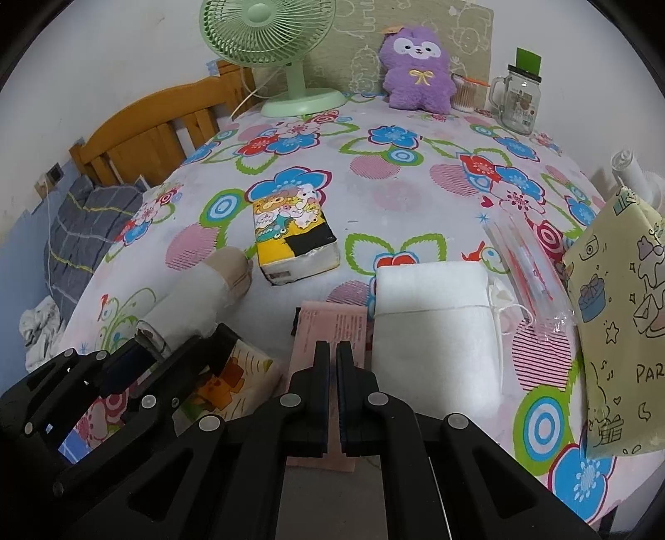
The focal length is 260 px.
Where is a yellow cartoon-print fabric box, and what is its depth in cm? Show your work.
Pixel: (296, 242)
Endpoints: (256, 246), (327, 223)
Span in the image = √((327 − 256)² + (246 − 223)²) = 75 px
True span ≈ 4.9 cm
Depth = focal length × true span ÷ span in the image = 260 × 4.9 ÷ 75 = 17.0 cm
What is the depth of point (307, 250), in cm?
15.6
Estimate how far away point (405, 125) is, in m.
0.326
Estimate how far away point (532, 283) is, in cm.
13.5
